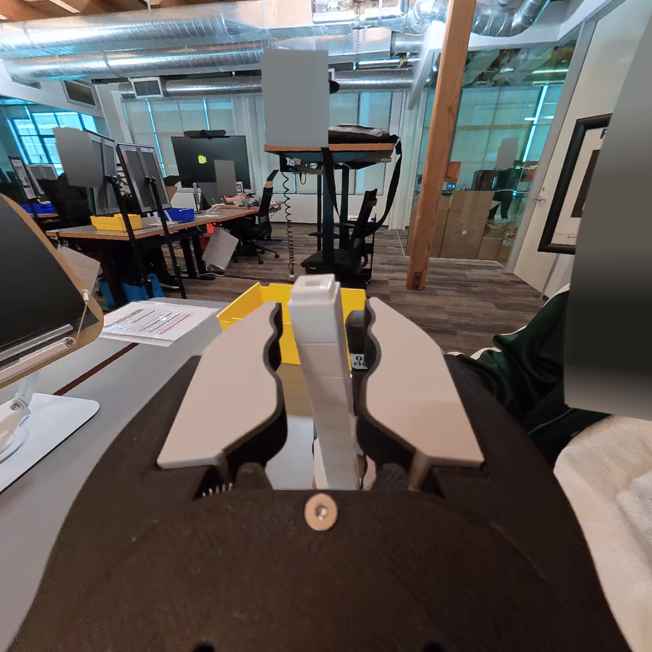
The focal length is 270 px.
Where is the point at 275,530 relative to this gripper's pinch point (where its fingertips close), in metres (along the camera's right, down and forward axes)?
(-0.007, 0.045, -0.096)

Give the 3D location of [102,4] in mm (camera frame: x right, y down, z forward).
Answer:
(-3106, -4472, 3806)

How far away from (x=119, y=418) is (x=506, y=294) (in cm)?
340.3

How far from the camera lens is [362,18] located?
3364 mm

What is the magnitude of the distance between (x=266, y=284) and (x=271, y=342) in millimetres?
3204

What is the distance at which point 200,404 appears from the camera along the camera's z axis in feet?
0.248

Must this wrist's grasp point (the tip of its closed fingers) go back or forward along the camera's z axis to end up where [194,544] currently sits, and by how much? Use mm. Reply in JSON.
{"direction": "back", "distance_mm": 98}

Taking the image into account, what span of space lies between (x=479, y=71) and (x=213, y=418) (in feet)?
18.377

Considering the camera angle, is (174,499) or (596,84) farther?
(596,84)

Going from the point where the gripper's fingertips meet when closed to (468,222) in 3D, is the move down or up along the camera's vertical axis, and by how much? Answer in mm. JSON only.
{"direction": "up", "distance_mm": 1489}

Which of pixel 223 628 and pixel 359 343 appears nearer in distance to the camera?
pixel 223 628

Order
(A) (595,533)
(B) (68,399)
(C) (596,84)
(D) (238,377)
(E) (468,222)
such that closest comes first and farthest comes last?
(D) (238,377)
(A) (595,533)
(B) (68,399)
(C) (596,84)
(E) (468,222)

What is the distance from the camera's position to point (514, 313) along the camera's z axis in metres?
2.520

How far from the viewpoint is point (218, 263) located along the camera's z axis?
335.2 cm

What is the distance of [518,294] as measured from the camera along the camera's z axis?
2.935 meters

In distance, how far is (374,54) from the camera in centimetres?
411.0

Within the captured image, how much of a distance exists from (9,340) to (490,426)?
0.493 metres

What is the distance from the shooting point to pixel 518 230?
341.8 cm

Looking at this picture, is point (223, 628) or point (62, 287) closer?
point (223, 628)

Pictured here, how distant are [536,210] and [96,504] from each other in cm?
425.0

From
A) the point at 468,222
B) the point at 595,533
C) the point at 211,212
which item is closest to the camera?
the point at 595,533

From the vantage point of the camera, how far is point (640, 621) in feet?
0.652

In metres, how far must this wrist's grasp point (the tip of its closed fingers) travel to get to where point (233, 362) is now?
0.065

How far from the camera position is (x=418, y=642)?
3.7 cm

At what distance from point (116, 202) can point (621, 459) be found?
1803 mm

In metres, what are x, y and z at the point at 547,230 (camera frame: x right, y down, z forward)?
(0.610, -0.262, 0.754)

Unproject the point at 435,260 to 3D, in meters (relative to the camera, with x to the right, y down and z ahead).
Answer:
(1.682, -1.009, 4.201)
